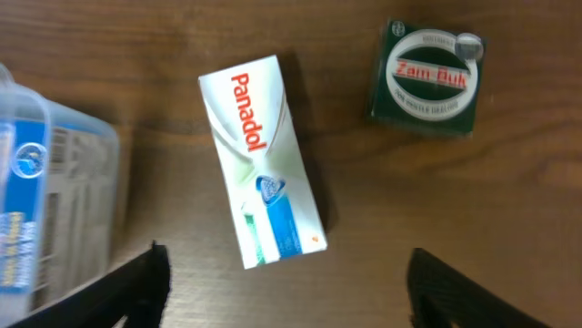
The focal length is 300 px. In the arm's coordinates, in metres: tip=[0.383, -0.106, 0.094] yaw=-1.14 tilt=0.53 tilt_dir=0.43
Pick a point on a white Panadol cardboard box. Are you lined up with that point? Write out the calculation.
White Panadol cardboard box: pixel (275, 217)
Spot straight below the gripper: (289, 236)
Offset right in the image ≈ -0.008 m
Offset up in the image ≈ 0.010 m
Image right, in the arm's axes = (cos(yaw), sin(yaw)) = (cos(-1.14), sin(-1.14)) = (0.418, -0.909)
Image up, in the arm's axes = (-sin(yaw), cos(yaw)) = (0.909, 0.418)
Move = offset right × image right + offset up × image up = -0.008 × (0.418, -0.909) + 0.010 × (0.909, 0.418) = (0.006, 0.011) m
Goal = tip + move = (0.383, -0.106) + (0.006, 0.011) = (0.389, -0.095) m
Distance to move = √(0.006² + 0.011²) = 0.013 m
Lined up (within 0.02 m)? 0.013 < 0.02, so yes
